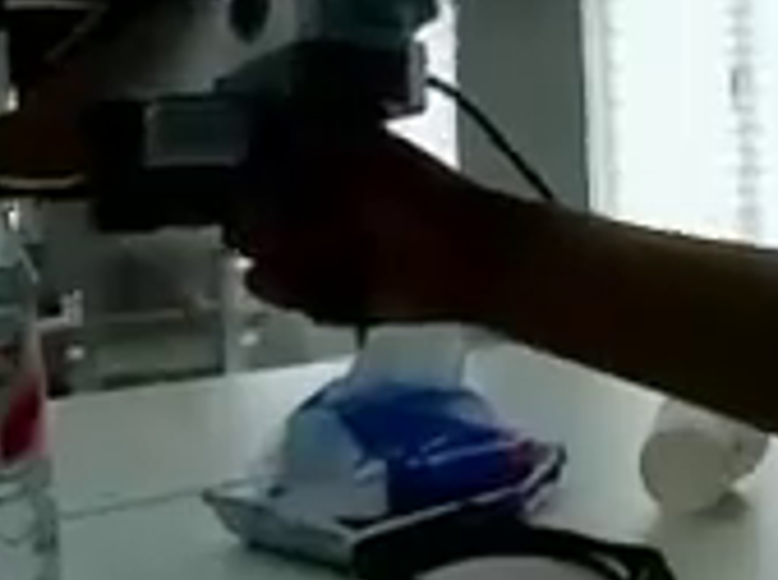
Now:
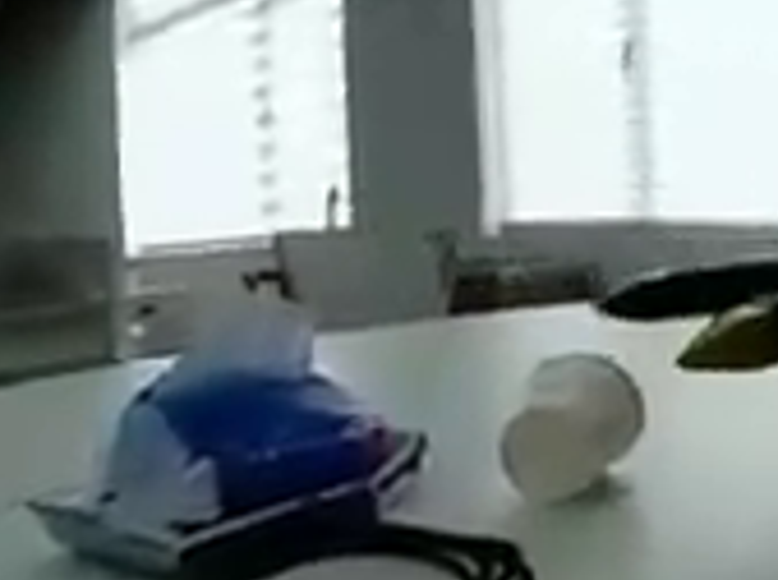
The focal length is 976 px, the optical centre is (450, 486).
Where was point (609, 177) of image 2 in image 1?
[717, 202]
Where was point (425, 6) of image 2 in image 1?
[536, 28]
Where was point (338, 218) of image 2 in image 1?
hidden
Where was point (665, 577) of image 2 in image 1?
out of view
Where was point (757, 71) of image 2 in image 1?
out of view
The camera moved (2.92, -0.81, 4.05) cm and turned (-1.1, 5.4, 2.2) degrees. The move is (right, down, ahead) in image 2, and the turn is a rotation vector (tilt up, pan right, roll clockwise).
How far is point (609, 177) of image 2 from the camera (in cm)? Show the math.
Match in image 1: (717, 202)
Lens distortion: too large to triangulate
Estimated depth ≈ 287.2 cm
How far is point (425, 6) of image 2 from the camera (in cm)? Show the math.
Match in image 1: (536, 28)
Lens distortion: too large to triangulate
Estimated depth ≈ 322.3 cm
